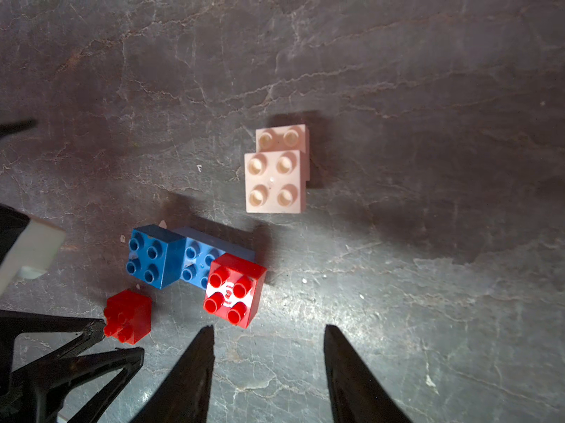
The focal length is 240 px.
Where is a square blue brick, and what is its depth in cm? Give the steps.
Pixel: (155, 245)
Opposite edges: (129, 252), (182, 260)
Size in the image = sqrt((182 - 129)^2 + (260 - 252)^2) = 54 px
Physical size: about 3.7 cm
Distance from the camera = focal length * physical size / size in the image = 240 * 3.7 / 54 = 16.4 cm
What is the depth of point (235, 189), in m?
0.181
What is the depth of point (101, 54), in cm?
20.9
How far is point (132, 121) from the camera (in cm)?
20.5
